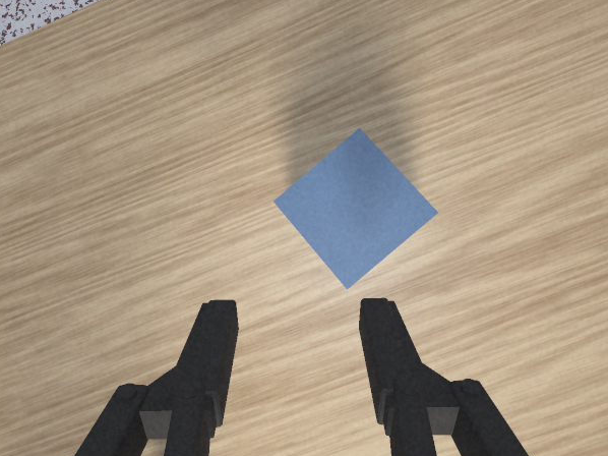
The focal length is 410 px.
How far off is the cube near (355, 208) from whoever took this picture?
a: 37.9 cm
b: 11.5 cm
c: 25.5 cm
d: 17.1 cm

d

Say the depth of point (313, 105).
a: 45.0 cm
b: 173.8 cm
c: 88.5 cm
d: 22.9 cm

d

If you measured straight from the cube near (355, 208) to point (313, 105) with a ruler, what would you get?
a: 5.0 cm
b: 2.9 cm
c: 8.5 cm

c

Which is more close to camera, point (313, 347) or point (128, 31)?
a: point (128, 31)
b: point (313, 347)

b

